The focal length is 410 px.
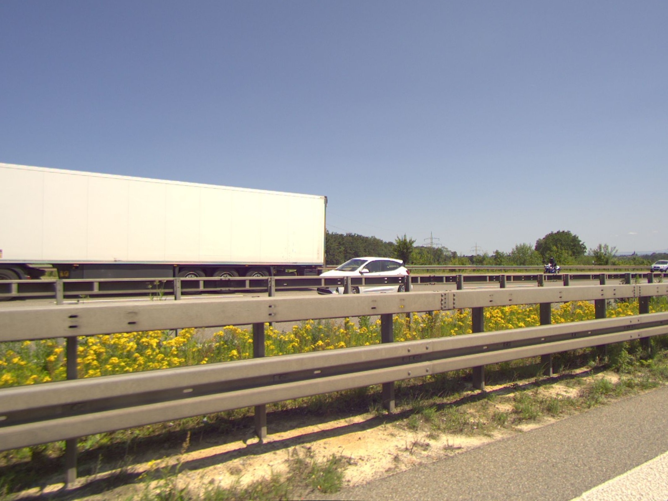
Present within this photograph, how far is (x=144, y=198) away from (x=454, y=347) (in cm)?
1296

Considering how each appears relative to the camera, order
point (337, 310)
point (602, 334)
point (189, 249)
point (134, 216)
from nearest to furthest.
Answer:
1. point (337, 310)
2. point (602, 334)
3. point (134, 216)
4. point (189, 249)

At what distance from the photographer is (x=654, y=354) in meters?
6.22

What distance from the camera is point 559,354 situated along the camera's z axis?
594 centimetres

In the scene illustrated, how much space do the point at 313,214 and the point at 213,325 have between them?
14881 millimetres

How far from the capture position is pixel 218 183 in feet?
50.7

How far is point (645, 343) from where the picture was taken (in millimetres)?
6689

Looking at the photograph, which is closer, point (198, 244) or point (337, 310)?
point (337, 310)

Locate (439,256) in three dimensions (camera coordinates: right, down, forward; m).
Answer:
(11.16, 0.58, 44.37)

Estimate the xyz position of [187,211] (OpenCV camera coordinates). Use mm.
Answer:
(-5363, -1395, 14883)

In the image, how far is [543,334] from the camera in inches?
191

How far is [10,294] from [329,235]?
14131mm

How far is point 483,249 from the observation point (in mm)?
47398

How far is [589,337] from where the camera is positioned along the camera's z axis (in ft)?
17.4

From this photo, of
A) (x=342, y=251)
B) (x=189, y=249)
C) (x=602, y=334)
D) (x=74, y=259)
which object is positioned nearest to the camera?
(x=602, y=334)

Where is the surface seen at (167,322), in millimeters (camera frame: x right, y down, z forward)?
(-1148, 479, 2788)

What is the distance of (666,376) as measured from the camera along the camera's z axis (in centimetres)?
534

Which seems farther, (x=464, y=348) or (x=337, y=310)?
(x=464, y=348)

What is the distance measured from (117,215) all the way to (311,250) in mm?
7588

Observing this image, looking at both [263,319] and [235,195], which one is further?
[235,195]

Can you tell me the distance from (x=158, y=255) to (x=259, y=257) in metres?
3.83

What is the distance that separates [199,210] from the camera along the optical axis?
15.1 metres

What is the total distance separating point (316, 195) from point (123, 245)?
25.6ft
